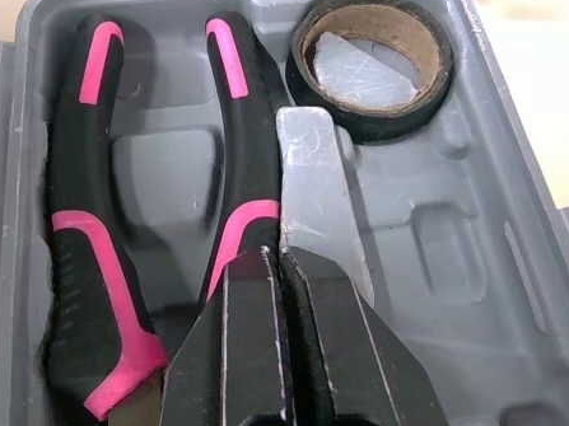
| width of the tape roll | 4.0 cm |
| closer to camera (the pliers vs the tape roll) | the pliers |
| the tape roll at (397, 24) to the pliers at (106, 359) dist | 10.6 cm |
